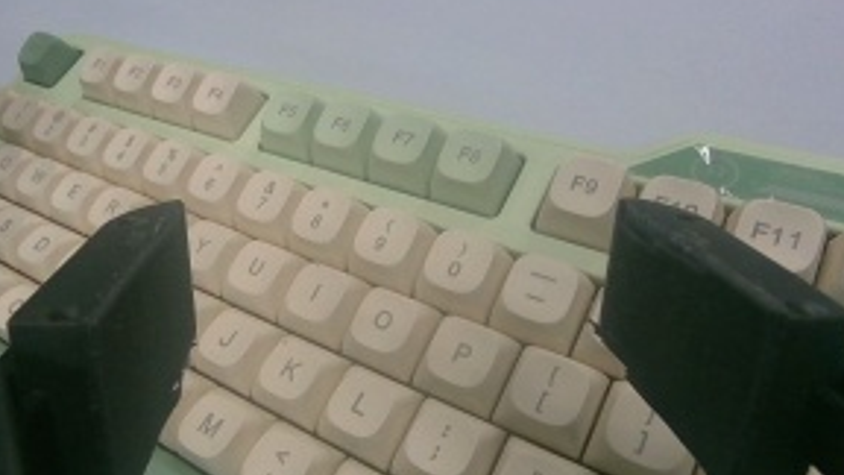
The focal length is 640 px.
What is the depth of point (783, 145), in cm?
18.1
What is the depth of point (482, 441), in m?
0.123
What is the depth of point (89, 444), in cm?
6.9
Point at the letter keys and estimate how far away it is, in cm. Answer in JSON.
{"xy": [379, 321], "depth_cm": 14.3}
